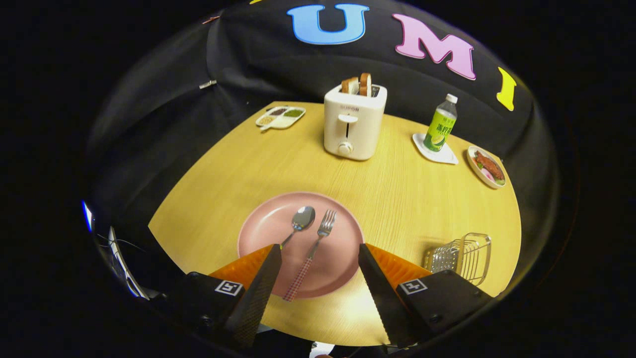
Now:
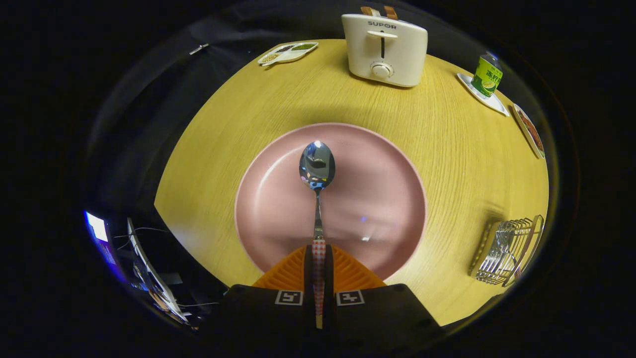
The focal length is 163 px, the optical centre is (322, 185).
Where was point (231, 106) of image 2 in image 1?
[232, 163]
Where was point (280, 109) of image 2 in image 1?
[271, 174]
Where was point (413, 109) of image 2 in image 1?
[364, 179]
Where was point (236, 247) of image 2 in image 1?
hidden
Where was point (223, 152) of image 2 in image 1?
[226, 201]
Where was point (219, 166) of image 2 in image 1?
[222, 210]
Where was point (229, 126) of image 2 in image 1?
[231, 180]
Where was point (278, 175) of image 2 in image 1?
[269, 223]
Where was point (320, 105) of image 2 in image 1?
[299, 176]
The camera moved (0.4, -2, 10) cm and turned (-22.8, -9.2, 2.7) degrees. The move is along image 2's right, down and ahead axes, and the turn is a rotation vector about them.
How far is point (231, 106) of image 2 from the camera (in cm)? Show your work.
Same point in image 1: (232, 163)
Lens distortion: too large to triangulate
Depth ≈ 26.7 cm
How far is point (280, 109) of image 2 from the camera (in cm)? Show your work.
Same point in image 1: (271, 174)
Lens distortion: too large to triangulate
Depth ≈ 23.1 cm
